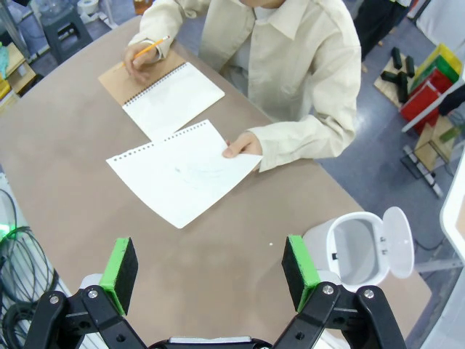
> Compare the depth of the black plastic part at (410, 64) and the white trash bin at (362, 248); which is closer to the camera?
The white trash bin.
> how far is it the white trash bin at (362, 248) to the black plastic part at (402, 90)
~196.4 centimetres.
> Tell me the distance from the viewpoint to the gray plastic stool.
~131.8 centimetres.
